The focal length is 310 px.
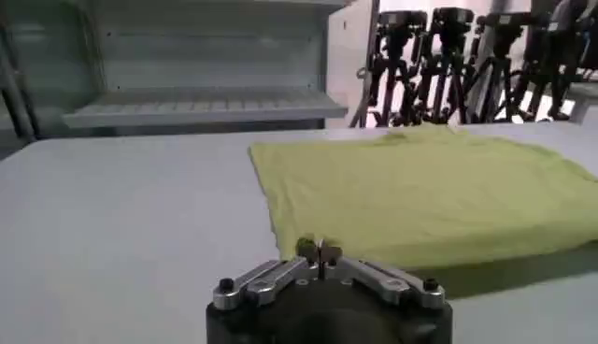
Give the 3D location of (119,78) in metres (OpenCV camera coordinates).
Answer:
(-0.711, -0.384, 1.203)

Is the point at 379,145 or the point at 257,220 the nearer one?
the point at 257,220

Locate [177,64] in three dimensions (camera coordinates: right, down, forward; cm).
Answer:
(-49.4, -44.9, 123.3)

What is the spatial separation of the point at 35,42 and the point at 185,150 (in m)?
0.682

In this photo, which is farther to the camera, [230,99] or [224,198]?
[230,99]

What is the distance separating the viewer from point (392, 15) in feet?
3.805

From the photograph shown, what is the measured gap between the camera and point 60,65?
0.934m

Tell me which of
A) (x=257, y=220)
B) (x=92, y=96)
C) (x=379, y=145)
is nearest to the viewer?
(x=257, y=220)

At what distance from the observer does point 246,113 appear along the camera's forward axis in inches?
40.71

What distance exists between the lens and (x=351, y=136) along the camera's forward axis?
0.606m

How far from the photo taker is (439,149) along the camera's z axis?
1.822ft

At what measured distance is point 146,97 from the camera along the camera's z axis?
1136 millimetres

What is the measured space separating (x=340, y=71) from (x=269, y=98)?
42.6cm

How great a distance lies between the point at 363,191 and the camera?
0.400 metres

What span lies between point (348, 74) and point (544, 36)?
772 mm

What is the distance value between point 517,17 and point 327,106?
2.952 ft

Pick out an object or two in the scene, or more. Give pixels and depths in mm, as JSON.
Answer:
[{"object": "bench", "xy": [121, 224], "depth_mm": 318}, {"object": "T-shirt", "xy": [429, 197], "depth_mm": 390}]

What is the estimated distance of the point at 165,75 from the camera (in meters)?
1.240
